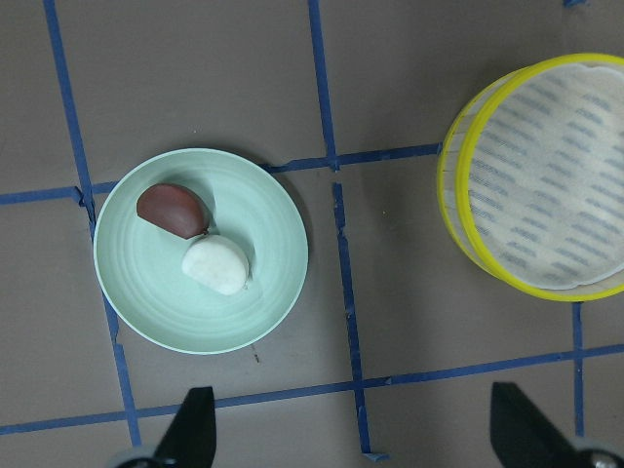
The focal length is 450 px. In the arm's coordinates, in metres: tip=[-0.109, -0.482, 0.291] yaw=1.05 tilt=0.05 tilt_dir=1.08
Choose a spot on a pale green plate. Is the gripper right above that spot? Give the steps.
Pale green plate: at (170, 309)
Going straight down, the gripper lands at: (312, 258)
Error right in the picture: about -0.146 m
Error up in the picture: about -0.047 m
Picture right, in the arm's axes = (cos(yaw), sin(yaw)) = (cos(1.05), sin(1.05)) = (0.498, 0.867)
Picture up, in the arm's axes = (-sin(yaw), cos(yaw)) = (-0.867, 0.498)
Move = error right * picture right + error up * picture up = -0.146 * (0.498, 0.867) + (-0.047) * (-0.867, 0.498) = (-0.032, -0.150) m
New position = tip + move = (-0.109, -0.482) + (-0.032, -0.150) = (-0.141, -0.632) m
Distance to move = sqrt((-0.032)^2 + (-0.150)^2) = 0.153 m
Lined up (within 0.02 m)? 0.153 >= 0.02, so no
